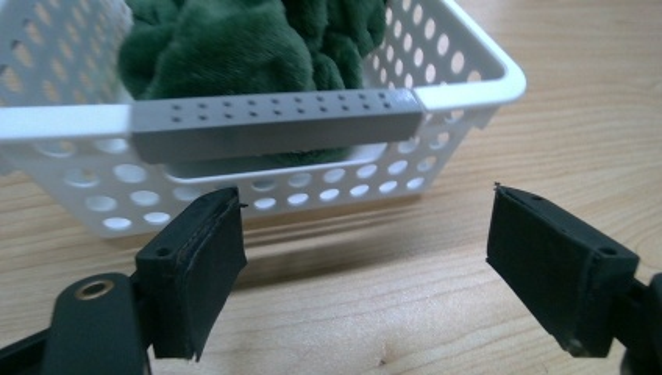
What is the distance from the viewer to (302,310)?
0.132 meters

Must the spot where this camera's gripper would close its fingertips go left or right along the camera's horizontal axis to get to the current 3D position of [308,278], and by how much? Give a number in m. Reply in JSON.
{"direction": "left", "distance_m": 0.019}

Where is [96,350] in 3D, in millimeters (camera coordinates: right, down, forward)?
(-33, 23, 47)

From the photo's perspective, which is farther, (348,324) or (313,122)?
(348,324)

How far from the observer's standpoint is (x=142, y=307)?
63mm

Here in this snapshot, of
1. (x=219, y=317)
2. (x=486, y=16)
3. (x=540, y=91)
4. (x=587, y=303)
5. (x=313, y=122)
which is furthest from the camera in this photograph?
(x=486, y=16)

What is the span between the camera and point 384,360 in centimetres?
12.5

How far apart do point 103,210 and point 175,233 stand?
0.071 metres

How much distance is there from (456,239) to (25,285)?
0.179m

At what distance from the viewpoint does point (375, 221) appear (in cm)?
16.2

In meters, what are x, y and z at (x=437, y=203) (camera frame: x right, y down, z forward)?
(0.055, 0.009, 0.173)

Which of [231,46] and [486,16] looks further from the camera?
[486,16]

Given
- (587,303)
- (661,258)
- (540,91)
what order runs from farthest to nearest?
(540,91)
(661,258)
(587,303)

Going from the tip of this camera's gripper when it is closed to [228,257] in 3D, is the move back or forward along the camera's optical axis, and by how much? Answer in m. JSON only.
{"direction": "back", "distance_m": 0.027}

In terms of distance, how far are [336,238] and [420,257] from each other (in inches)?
1.54

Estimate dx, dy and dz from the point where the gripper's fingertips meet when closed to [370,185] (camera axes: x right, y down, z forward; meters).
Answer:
(0.008, -0.007, 0.040)

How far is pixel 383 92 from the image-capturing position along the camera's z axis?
0.103m

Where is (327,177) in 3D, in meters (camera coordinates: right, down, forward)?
(-0.001, -0.004, 0.140)

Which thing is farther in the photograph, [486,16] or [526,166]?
[486,16]

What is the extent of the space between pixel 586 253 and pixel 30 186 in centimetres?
20.5

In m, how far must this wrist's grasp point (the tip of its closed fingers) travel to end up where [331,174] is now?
0.031

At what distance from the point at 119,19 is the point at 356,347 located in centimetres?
23.1

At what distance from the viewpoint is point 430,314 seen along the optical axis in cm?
13.7

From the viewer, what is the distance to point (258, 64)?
0.388ft

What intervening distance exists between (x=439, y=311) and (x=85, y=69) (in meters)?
0.190

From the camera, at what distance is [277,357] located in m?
0.121

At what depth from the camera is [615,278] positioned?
6.4 centimetres
